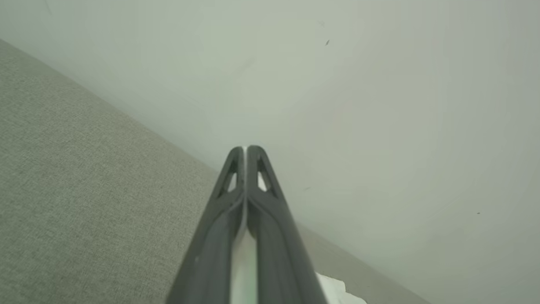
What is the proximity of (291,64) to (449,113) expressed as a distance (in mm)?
335

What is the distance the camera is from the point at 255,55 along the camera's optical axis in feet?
1.60

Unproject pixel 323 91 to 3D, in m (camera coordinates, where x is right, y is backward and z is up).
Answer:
(0.098, -0.531, 0.112)

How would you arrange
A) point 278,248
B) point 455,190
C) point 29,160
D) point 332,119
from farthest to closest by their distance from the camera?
point 455,190 → point 332,119 → point 29,160 → point 278,248

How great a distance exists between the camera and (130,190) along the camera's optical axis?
0.28 meters

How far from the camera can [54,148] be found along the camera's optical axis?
0.824 feet

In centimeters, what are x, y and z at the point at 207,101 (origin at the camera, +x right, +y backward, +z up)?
(-11.5, -50.8, 9.3)

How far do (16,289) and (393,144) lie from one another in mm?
612

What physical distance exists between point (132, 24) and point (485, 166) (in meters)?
0.77

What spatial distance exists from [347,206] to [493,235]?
0.42m

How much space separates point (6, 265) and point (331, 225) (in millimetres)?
607

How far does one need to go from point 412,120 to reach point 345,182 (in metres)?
0.18

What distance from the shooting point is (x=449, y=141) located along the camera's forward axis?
61.3cm

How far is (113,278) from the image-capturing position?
0.20m

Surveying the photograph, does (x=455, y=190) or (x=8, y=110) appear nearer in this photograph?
(x=8, y=110)

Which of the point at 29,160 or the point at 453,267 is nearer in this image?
the point at 29,160

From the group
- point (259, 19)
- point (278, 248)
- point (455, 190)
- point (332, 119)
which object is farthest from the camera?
point (455, 190)

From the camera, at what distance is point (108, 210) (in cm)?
24.1

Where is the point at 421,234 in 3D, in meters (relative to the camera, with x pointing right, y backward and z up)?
(0.370, -0.722, -0.202)

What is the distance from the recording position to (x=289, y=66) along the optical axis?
50.3 cm

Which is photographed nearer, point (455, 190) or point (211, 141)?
point (211, 141)

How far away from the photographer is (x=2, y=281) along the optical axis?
0.494 ft

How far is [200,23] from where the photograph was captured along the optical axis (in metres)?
0.45
